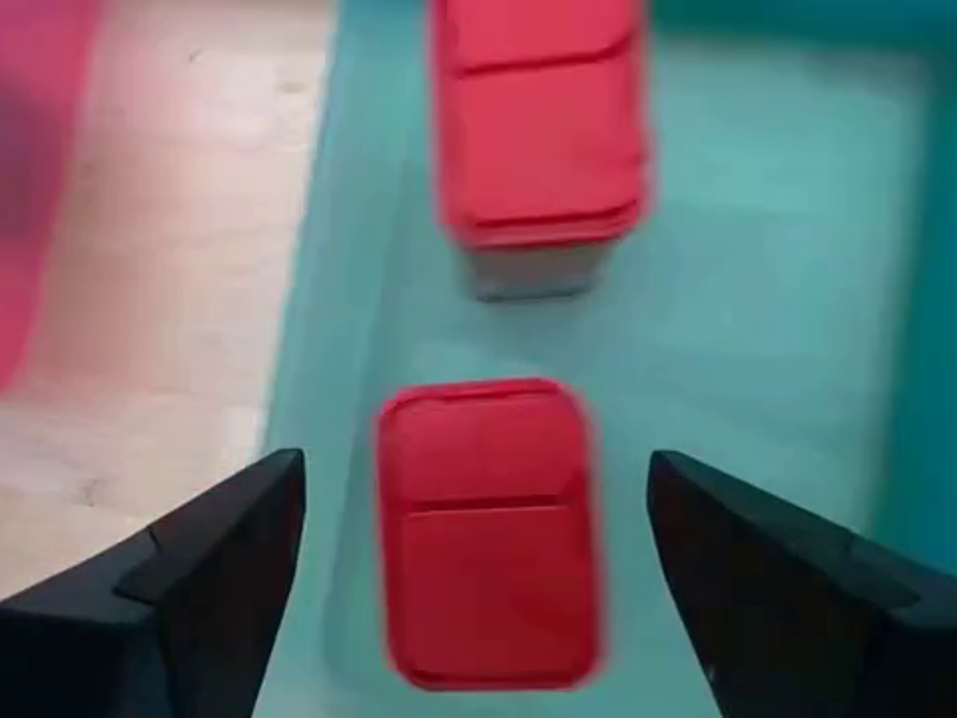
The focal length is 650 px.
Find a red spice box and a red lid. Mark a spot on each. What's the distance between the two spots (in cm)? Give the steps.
Red spice box: pixel (539, 58), depth ≈ 14.4 cm
Red lid: pixel (485, 439), depth ≈ 14.1 cm
Gap across the image ≈ 8.5 cm
Depth gap = 14.4 - 14.1 = 0.3 cm
Total distance = sqrt(gap across the image^2 + depth gap^2) = sqrt(8.5^2 + 0.3^2) = 8.5 cm
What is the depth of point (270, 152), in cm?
23.9
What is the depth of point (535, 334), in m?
0.221
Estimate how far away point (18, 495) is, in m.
0.242
